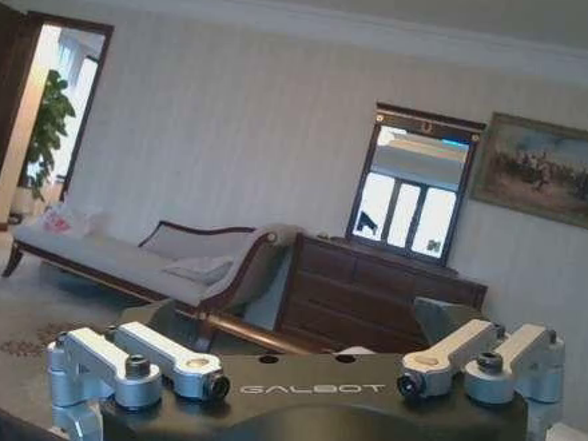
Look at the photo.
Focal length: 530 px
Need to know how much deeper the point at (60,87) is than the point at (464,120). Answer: 1.28 m
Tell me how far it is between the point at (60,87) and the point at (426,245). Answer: 3.71 m
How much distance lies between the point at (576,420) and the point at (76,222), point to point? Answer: 3.61 m
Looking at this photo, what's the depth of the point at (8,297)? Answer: 3.28 m
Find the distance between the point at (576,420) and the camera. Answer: 3.46 m
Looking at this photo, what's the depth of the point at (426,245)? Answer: 3.70 m
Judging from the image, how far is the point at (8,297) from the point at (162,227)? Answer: 1.22 m
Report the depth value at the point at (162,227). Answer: 4.12 m
